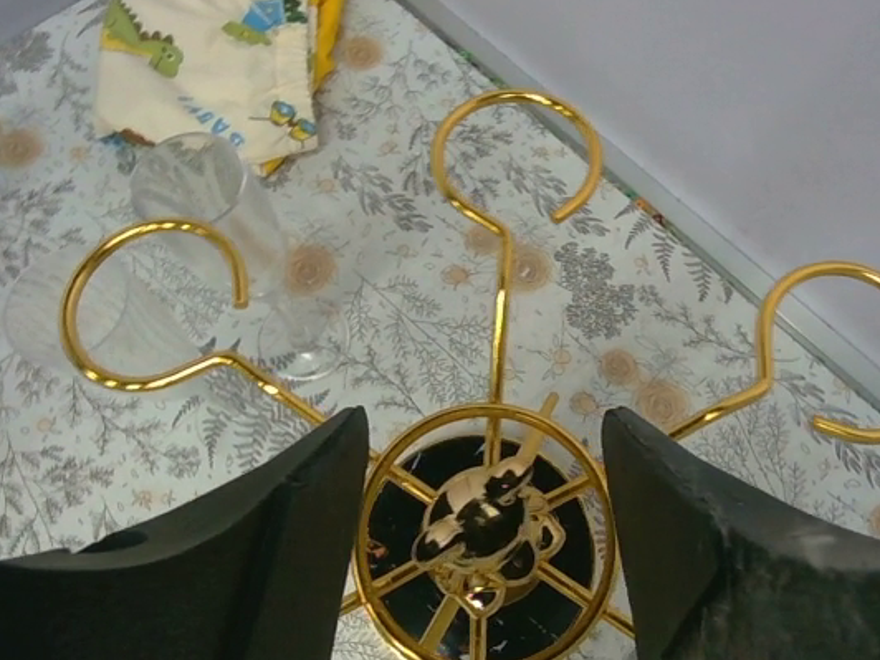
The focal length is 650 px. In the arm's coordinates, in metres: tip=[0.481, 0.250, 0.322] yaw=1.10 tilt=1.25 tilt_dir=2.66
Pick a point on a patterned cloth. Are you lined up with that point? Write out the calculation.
Patterned cloth: at (624, 320)
Going straight down, the gripper lands at: (482, 535)
Error right in the picture ≈ 0.108 m
Error up in the picture ≈ 0.160 m
Picture right, in the arm's axes = (cos(yaw), sin(yaw)) = (cos(1.10), sin(1.10)) = (0.454, 0.891)
Picture up, in the arm's axes = (-sin(yaw), cos(yaw)) = (-0.891, 0.454)
Move = error right × picture right + error up × picture up = 0.108 × (0.454, 0.891) + 0.160 × (-0.891, 0.454) = (-0.094, 0.169) m
New position = tip + move = (0.481, 0.250) + (-0.094, 0.169) = (0.387, 0.419) m
Distance to move = √((-0.094)² + 0.169²) = 0.193 m
Lined up (within 0.02 m)? 0.193 ≥ 0.02, so no
